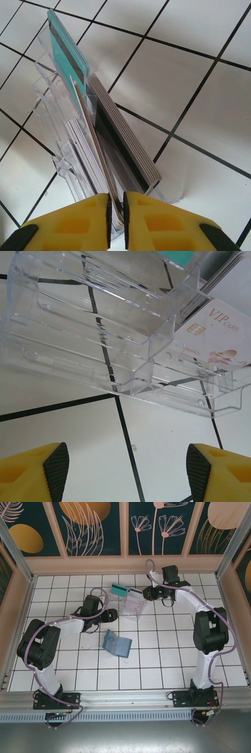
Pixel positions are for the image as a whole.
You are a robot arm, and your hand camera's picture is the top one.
<question>which way to nudge the arm for the teal-green card at (69,47), left or right
Reply in plain English.</question>
<answer>The teal-green card at (69,47)? left.</answer>
<question>How far must the jaws travel forward to reach the level of the teal-green card at (69,47) in meters? No need to be exact. Reply in plain English.</question>
<answer>Around 0.11 metres to go.</answer>
<question>up or down, gripper frame, gripper line to the teal-green card at (69,47), how far
[meters] No need to be exact. Reply in plain English.</question>
<answer>Moving 0.06 metres up aligns it.</answer>
